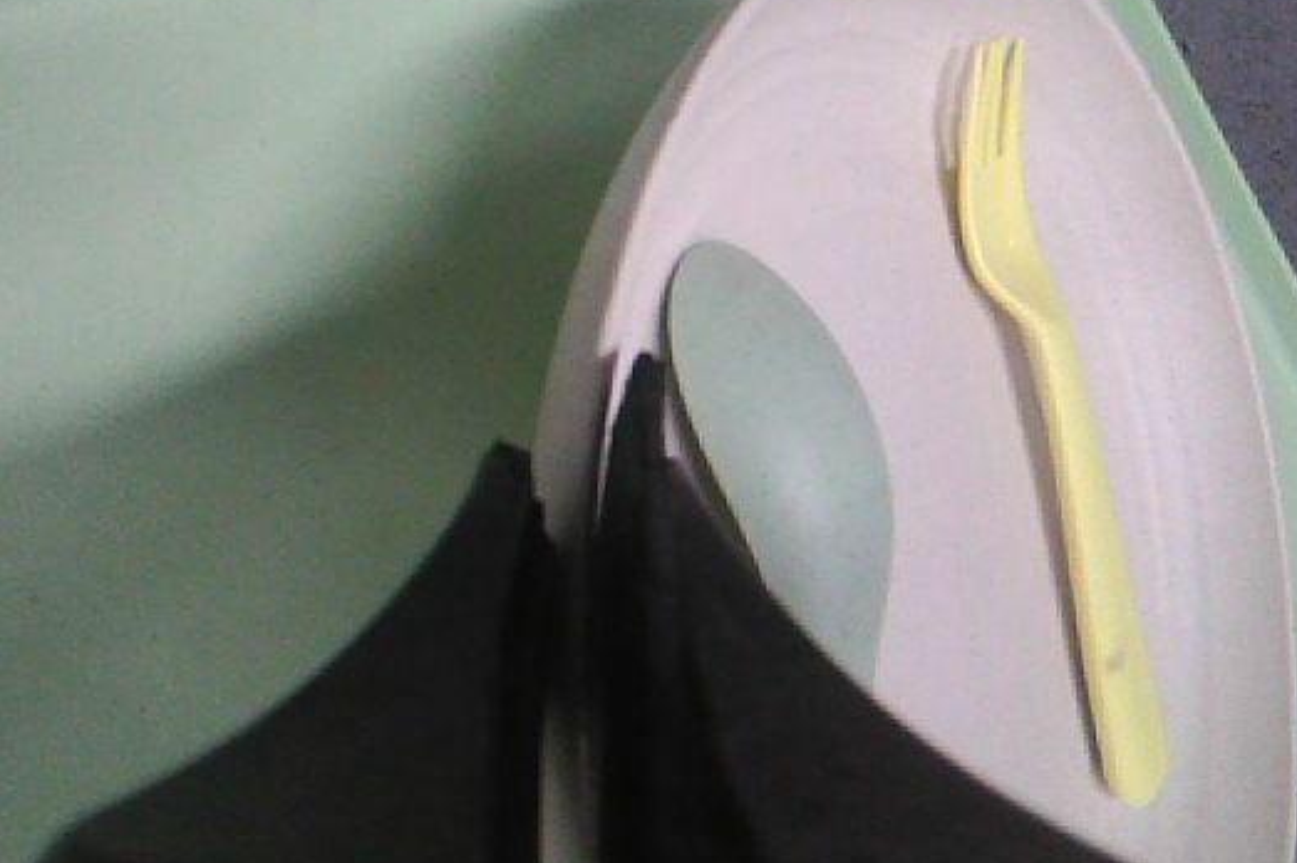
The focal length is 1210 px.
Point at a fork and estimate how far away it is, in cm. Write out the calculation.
Location: (1008, 269)
Edges: (972, 49), (1130, 802)
Span in pixels = √((1130 - 972)² + (802 - 49)²) = 769 px
Actual span ≈ 14.5 cm
Depth = focal length × actual span / span in pixels = 1210 × 14.5 / 769 = 22.8 cm
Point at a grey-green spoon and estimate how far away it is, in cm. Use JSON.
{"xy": [782, 430], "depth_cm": 19.0}
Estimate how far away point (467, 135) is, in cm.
23.4
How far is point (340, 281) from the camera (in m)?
0.211
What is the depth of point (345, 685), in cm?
7.8
